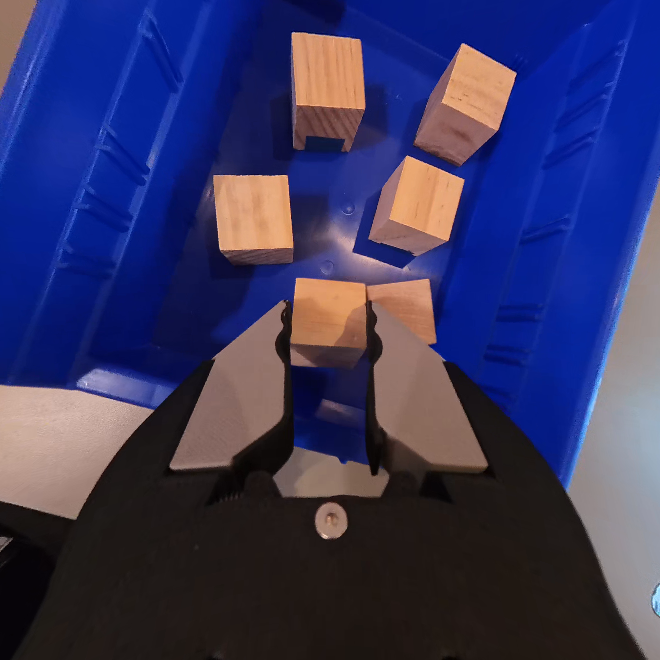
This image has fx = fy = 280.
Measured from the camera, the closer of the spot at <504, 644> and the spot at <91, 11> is the spot at <504, 644>.
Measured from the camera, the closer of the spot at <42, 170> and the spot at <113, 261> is the spot at <42, 170>.
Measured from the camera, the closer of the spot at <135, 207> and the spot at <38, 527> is the spot at <135, 207>.
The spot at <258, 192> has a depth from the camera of 14.7 cm.
